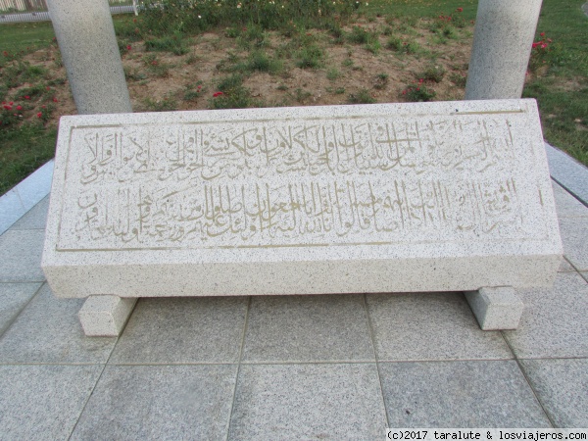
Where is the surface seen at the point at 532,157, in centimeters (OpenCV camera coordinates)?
(153, -40, 277)

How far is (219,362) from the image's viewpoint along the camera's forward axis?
260 cm

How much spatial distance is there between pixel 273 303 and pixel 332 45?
6.61m

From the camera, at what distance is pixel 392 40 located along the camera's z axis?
828 cm

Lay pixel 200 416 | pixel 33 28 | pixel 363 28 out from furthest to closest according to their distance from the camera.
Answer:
pixel 33 28 → pixel 363 28 → pixel 200 416

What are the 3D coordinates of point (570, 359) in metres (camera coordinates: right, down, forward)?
(1.61, 0.81, 2.51)

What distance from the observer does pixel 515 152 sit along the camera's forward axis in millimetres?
2791

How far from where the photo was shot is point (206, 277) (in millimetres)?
2715

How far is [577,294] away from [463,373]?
1.21 meters

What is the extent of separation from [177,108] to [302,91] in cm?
202

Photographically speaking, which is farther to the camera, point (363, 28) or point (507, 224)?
point (363, 28)

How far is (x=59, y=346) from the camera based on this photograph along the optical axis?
2.78 meters

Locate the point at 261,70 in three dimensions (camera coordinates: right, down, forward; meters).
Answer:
(-0.57, -2.62, 7.55)

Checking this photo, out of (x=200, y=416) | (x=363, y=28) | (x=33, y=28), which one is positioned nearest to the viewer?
(x=200, y=416)

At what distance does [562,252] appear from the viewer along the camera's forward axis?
262cm

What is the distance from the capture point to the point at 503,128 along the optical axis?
2.84 metres

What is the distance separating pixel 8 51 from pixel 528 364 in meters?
10.7

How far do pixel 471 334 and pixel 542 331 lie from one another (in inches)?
17.5

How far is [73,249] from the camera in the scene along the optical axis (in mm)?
2723

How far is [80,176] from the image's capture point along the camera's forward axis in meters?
2.86

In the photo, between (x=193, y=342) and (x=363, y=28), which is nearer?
(x=193, y=342)

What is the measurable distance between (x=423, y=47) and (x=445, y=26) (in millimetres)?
1130
